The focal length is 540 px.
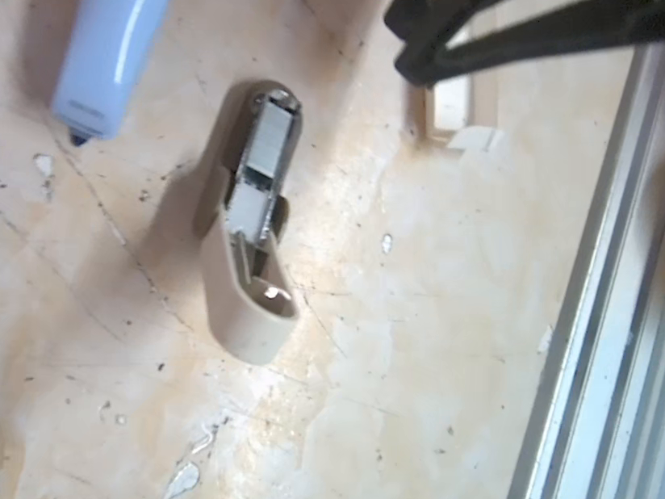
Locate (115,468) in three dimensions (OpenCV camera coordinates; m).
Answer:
(-0.078, 0.074, 0.183)

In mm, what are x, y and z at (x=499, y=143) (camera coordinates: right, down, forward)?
(77, -47, 283)

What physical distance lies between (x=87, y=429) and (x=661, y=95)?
0.343 meters

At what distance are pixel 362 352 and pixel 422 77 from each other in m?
0.105

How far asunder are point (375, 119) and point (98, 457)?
0.563 ft

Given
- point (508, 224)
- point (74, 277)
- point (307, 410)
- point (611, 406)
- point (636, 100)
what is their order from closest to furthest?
1. point (74, 277)
2. point (307, 410)
3. point (508, 224)
4. point (611, 406)
5. point (636, 100)

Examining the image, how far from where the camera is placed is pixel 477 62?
0.636 ft

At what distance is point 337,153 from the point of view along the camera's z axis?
0.779 feet

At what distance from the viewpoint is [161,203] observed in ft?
0.649

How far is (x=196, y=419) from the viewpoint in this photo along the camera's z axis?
200mm

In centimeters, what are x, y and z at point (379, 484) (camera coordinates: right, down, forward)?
(1.9, 9.6, 23.9)

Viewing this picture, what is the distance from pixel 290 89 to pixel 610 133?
18.9cm

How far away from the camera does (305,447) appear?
22.2cm

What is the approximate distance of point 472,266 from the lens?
271mm

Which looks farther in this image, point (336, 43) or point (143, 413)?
point (336, 43)

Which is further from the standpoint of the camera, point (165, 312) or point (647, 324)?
point (647, 324)

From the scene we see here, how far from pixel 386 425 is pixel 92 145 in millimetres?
163

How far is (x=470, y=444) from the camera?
0.265m

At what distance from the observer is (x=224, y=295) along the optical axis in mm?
148

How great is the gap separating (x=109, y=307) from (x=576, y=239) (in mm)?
237

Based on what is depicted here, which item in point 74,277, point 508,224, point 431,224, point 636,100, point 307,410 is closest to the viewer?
point 74,277

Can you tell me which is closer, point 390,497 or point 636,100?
point 390,497

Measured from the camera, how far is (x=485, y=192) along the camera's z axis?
277 millimetres
